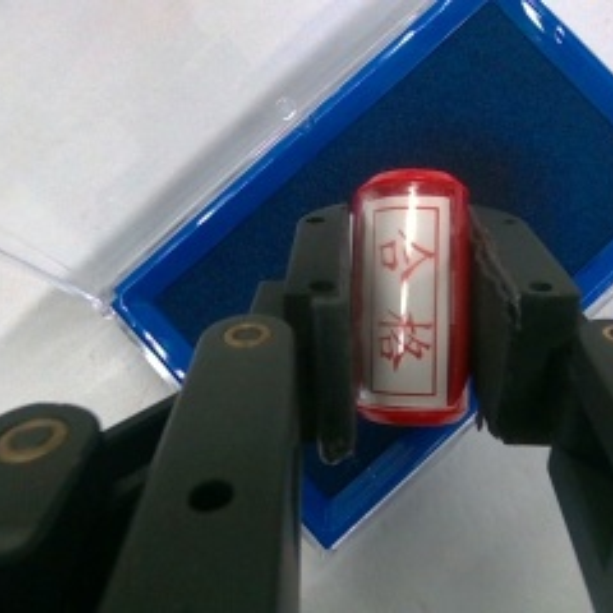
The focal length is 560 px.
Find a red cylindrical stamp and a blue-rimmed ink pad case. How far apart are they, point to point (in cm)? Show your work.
Red cylindrical stamp: at (409, 208), depth ≈ 10.3 cm
Blue-rimmed ink pad case: at (486, 100), depth ≈ 14.0 cm
Difference in the image plane ≈ 4.0 cm
Depth difference = 14.0 - 10.3 = 3.7 cm
Straight-line distance = √(difference in the image plane² + depth difference²) = √(4.0² + 3.7²) = 5.4 cm
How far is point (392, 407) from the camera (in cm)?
10.2
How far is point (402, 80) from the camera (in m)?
0.140
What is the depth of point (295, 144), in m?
0.137
